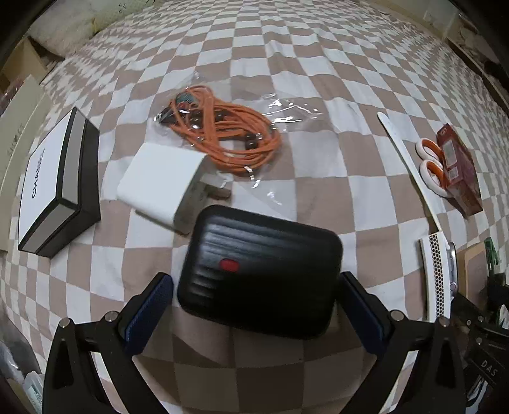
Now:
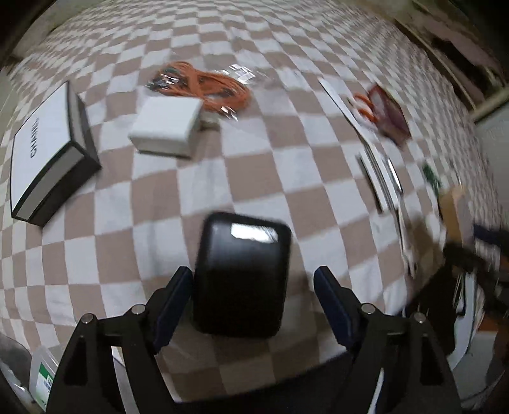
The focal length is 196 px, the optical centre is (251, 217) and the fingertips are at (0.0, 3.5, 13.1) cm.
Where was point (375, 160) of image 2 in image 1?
[438, 248]
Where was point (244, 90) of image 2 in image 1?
[271, 136]
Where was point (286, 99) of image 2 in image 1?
[334, 148]
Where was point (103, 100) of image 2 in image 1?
[114, 131]
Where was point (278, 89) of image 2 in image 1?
[324, 132]
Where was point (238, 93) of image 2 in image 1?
[262, 139]
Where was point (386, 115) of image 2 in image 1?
[458, 171]
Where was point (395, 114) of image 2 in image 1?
[466, 167]
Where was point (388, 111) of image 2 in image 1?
[460, 165]
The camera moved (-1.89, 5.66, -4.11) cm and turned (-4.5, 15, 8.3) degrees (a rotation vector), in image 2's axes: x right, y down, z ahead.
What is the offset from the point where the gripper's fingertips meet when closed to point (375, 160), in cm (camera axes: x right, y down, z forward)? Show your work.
Same point in image 1: (438, 248)
Lens distortion: too large to triangulate
Depth by eye ≈ 16.5 cm
Right of the camera ≈ 12.6 cm
Down from the camera ≈ -5.9 cm
From the fingertips = (right, down, depth) − fingertips = (12.6, -5.9, 16.5) − (0.0, 3.5, 13.1) = (12.6, -9.4, 3.4) cm
Between the fingers? no
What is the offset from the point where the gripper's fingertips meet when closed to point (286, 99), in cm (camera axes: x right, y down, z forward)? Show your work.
Same point in image 1: (334, 148)
Lens distortion: too large to triangulate
Depth by eye ≈ 17.6 cm
Right of the camera ≈ 3.6 cm
Down from the camera ≈ -12.3 cm
From the fingertips = (right, down, depth) − fingertips = (3.6, -12.3, 17.6) − (0.0, 3.5, 13.1) = (3.6, -15.8, 4.5) cm
Between the fingers? no
